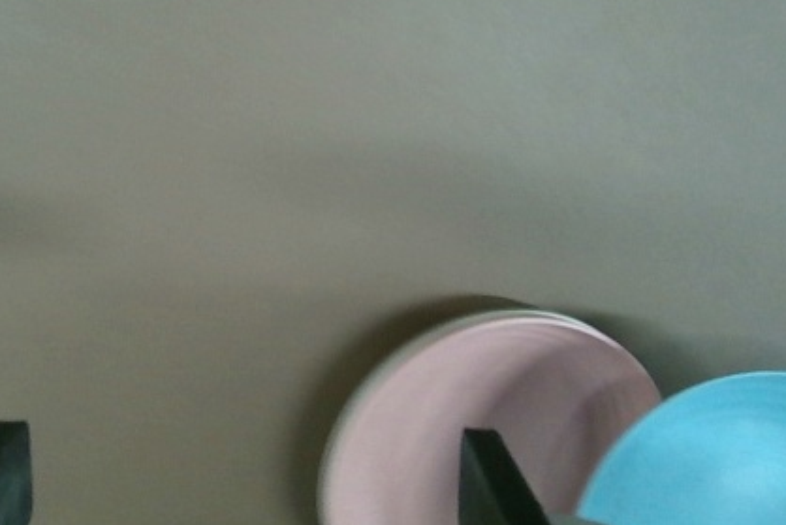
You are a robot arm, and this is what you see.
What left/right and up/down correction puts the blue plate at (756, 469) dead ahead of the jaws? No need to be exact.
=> 277 millimetres right, then 119 millimetres down
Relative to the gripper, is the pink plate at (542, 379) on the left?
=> nope
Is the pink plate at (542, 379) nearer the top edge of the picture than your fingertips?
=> yep
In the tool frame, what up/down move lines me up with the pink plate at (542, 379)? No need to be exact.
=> 63 millimetres down
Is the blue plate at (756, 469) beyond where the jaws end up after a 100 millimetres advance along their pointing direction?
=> yep
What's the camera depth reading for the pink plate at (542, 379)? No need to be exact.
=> 402 millimetres
